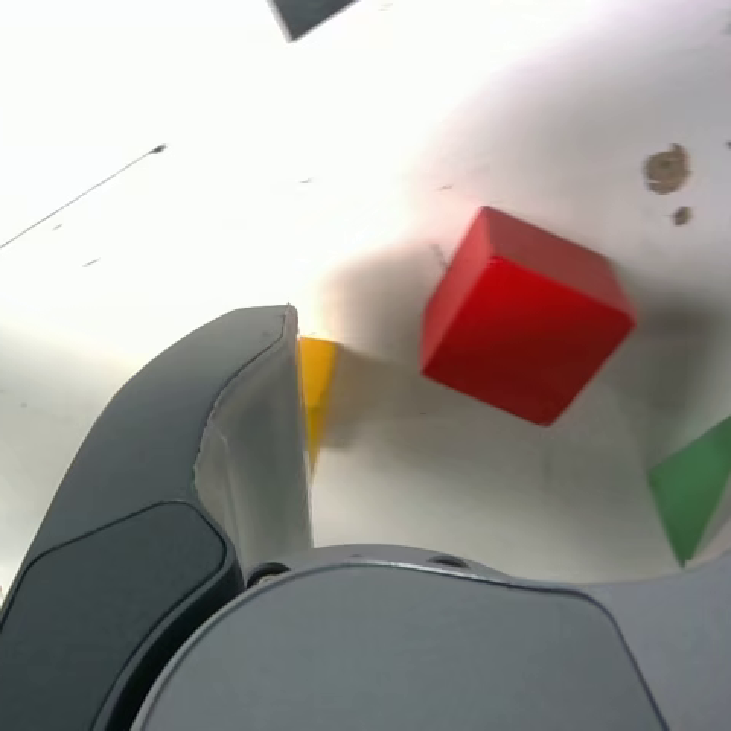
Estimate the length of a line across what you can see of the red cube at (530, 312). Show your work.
Actual span ≈ 5.2 cm
Endpoints: (490, 403), (564, 239)
Span in pixels = √((564 − 490)² + (403 − 239)²) = 180 px
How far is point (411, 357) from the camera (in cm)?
20.9
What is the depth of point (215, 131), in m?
0.181
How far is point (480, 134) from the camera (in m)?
0.165
